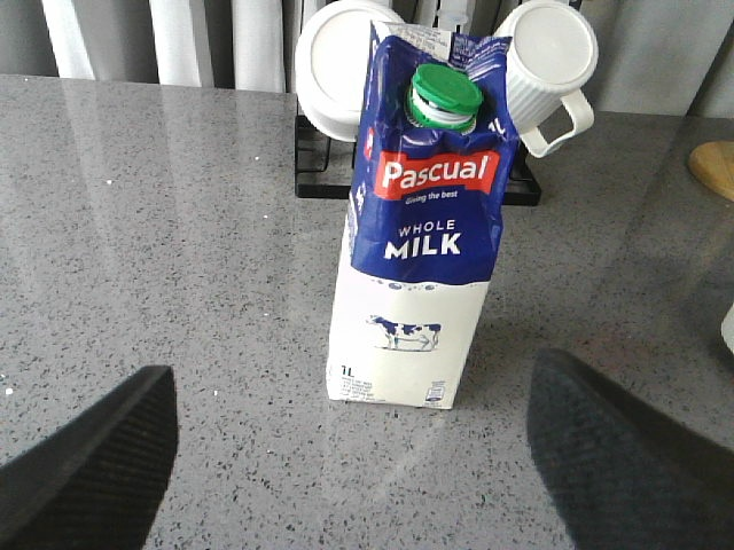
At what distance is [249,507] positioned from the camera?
0.28 m

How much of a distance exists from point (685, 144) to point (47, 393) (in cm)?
66.6

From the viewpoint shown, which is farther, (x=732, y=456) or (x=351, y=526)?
(x=351, y=526)

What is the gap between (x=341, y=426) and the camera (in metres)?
0.32

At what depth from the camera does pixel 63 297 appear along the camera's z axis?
0.37 meters

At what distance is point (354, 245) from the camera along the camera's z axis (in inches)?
10.05

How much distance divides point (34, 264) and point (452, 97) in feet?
1.06

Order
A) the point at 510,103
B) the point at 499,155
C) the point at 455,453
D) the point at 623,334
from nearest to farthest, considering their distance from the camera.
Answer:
the point at 499,155
the point at 455,453
the point at 623,334
the point at 510,103

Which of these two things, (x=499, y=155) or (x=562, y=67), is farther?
(x=562, y=67)

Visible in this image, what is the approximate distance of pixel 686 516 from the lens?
2.55 inches

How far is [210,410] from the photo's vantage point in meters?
0.32

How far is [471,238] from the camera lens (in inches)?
9.93

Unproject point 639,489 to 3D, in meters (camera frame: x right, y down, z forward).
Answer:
(0.035, 0.031, 0.073)

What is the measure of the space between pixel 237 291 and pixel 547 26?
29.5 cm

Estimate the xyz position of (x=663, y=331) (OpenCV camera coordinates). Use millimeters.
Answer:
(212, 59, 406)

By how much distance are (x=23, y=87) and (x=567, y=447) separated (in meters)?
0.66

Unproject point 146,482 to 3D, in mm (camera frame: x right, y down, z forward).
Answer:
(-35, 37, 90)

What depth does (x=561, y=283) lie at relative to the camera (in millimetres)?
435

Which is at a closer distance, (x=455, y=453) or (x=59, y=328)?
(x=455, y=453)

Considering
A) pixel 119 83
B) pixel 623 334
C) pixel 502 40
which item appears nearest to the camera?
pixel 502 40

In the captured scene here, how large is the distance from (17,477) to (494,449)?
0.29 metres

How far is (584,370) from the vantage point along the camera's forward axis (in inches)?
3.64

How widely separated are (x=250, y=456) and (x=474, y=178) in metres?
0.19
